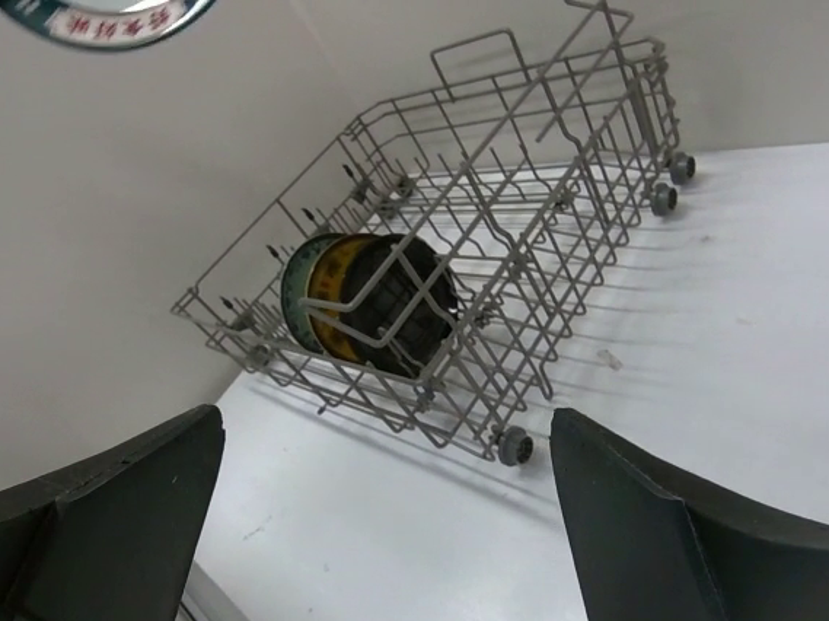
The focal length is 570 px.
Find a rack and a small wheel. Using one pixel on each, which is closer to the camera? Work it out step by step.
Rack: pixel (525, 168), depth: about 80.3 cm
Small wheel: pixel (515, 448), depth: about 48.5 cm
Comparison: 48.5 < 80.3
Answer: small wheel
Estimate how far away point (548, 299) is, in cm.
62.0
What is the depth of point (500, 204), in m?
0.79
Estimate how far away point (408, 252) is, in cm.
58.4
